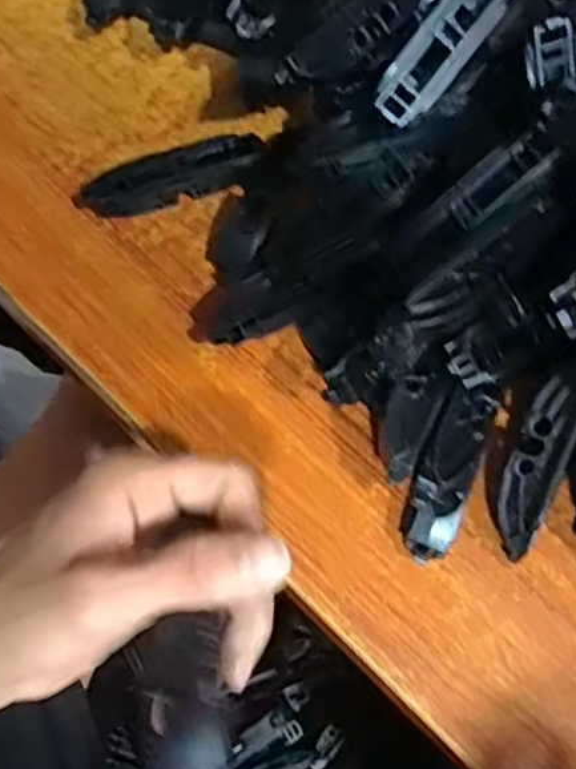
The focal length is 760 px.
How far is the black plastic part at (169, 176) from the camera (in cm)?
33.5
